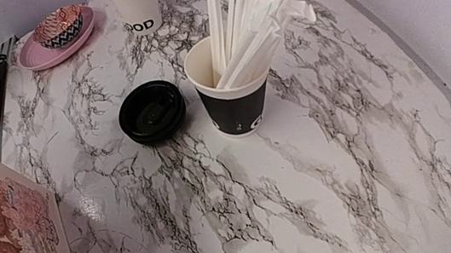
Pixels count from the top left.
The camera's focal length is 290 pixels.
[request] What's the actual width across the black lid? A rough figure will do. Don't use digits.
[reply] Three inches
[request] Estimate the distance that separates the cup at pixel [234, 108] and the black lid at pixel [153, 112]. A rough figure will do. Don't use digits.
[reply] Five inches
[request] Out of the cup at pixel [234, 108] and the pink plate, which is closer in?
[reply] The cup
